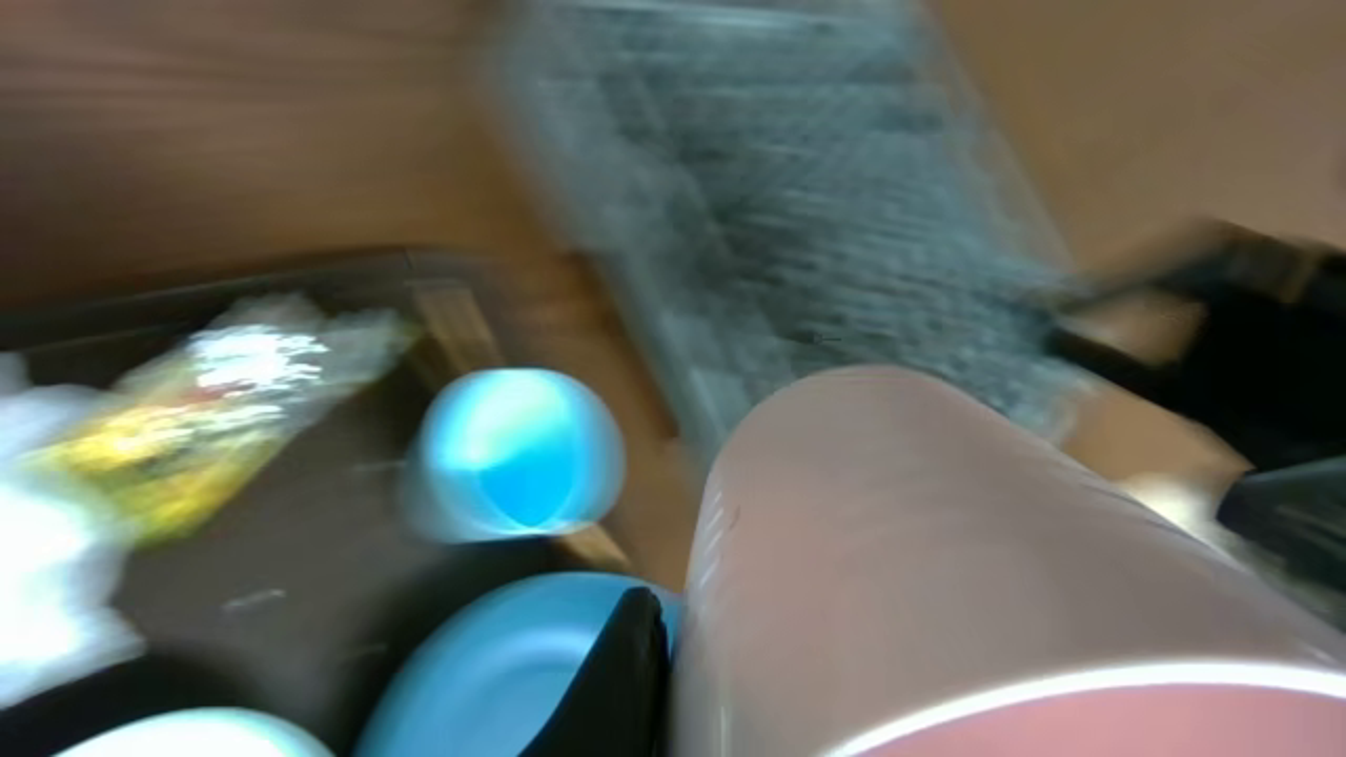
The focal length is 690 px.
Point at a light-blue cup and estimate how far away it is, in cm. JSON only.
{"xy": [516, 465], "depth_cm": 33.5}
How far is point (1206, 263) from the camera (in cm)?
22.2
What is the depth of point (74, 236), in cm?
30.7
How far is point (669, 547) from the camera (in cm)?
43.7
